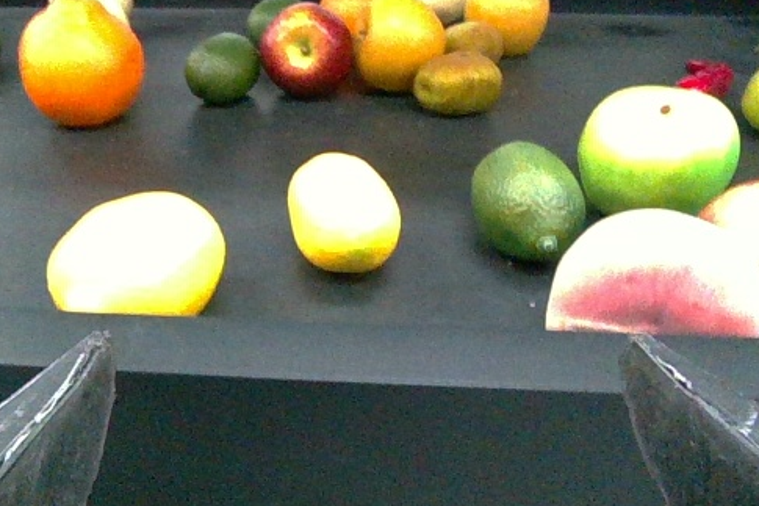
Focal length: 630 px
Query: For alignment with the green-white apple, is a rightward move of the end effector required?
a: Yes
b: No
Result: a
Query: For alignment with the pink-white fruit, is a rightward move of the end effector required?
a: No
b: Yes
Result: b
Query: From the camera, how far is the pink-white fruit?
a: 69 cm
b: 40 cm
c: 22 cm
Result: c
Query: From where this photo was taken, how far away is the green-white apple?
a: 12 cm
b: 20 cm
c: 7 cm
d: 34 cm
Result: d
